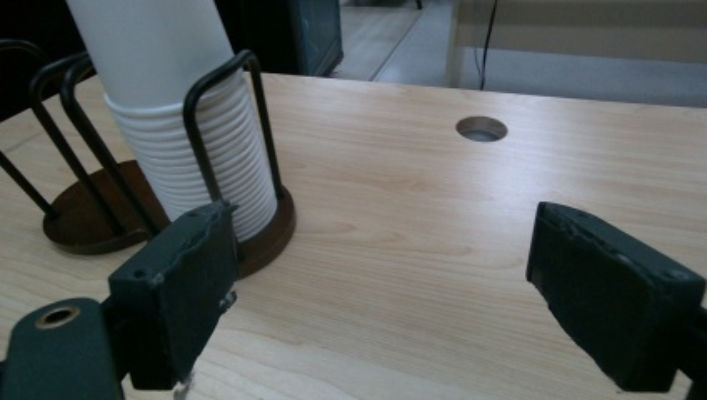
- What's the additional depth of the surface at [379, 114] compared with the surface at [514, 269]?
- around 6.3 inches
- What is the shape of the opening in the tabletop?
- The opening is round.
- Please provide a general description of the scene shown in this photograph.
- The photograph shows a light wood-grain tabletop seen from just behind two dark gripper fingers. A stack of white cups stands in a holder with dark rails on the left, beside a similar holder that appears to be empty. Part of the floor and some dark furniture are visible in the background.
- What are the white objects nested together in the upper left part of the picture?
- A stack of disposable cups
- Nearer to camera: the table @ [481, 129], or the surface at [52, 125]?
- the surface at [52, 125]
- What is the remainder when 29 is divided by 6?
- The remainder is 5.
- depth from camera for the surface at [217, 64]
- around 7.3 inches
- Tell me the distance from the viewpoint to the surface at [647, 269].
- around 2.4 inches
